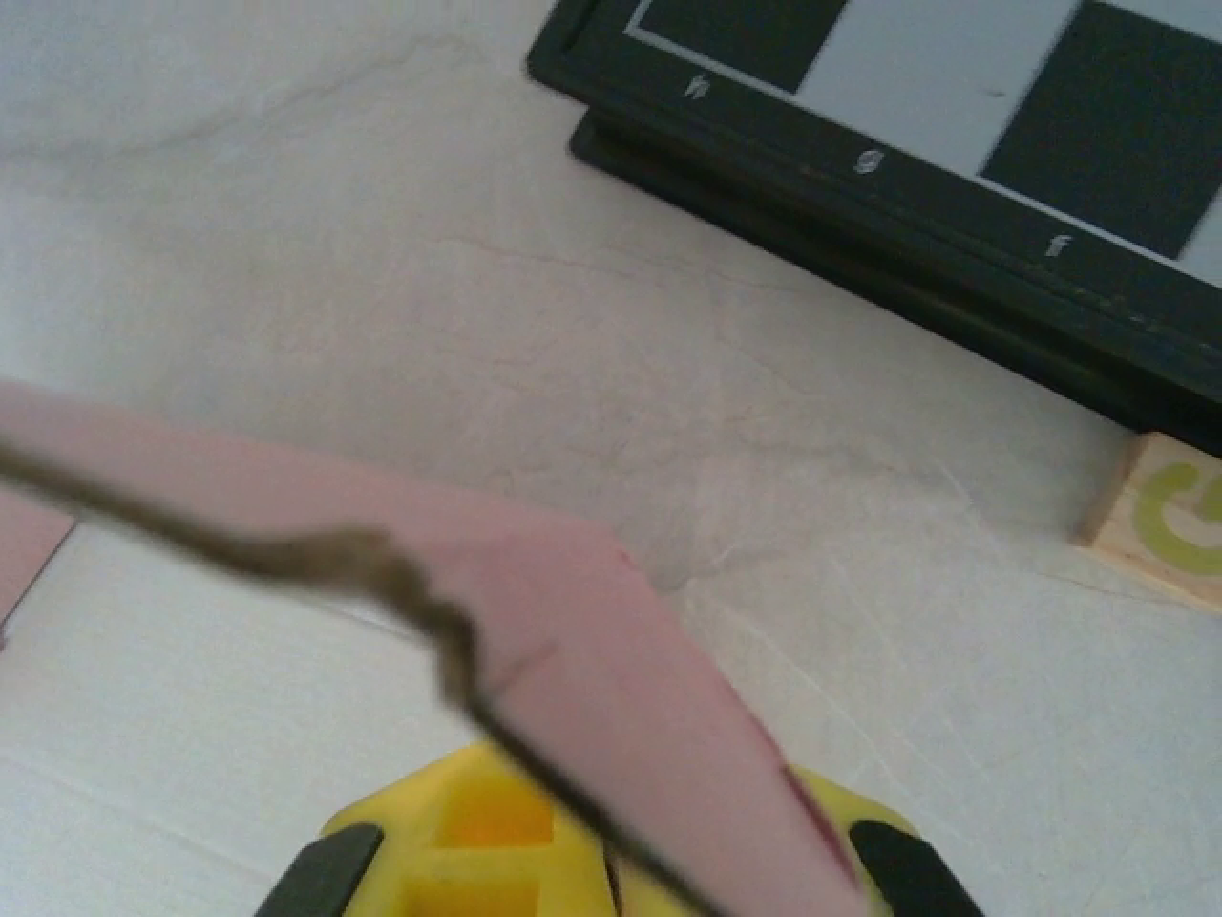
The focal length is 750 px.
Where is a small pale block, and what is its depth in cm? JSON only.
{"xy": [1156, 524], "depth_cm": 15.9}
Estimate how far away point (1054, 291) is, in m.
0.14
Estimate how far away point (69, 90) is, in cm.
24.8
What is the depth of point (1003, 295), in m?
0.14
